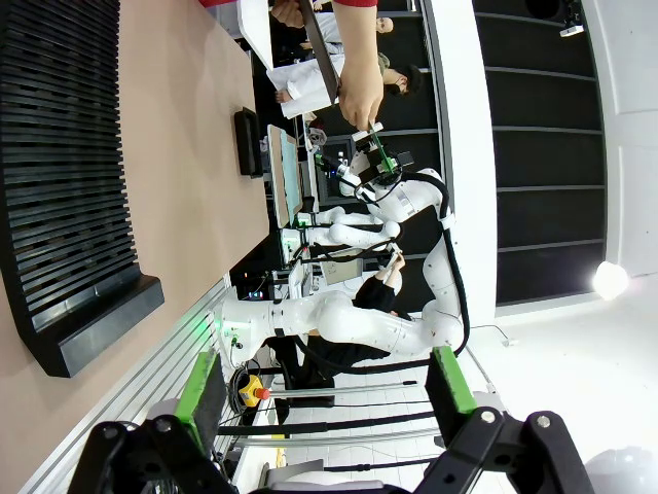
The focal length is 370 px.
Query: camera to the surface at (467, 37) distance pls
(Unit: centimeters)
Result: 417.6 centimeters
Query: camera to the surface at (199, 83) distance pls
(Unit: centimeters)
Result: 64.0 centimeters
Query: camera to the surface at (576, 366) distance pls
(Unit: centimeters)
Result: 365.8 centimeters
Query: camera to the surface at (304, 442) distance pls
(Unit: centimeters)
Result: 99.0 centimeters
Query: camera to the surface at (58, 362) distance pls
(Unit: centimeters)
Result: 21.3 centimeters
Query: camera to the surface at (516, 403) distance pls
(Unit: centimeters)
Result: 334.4 centimeters
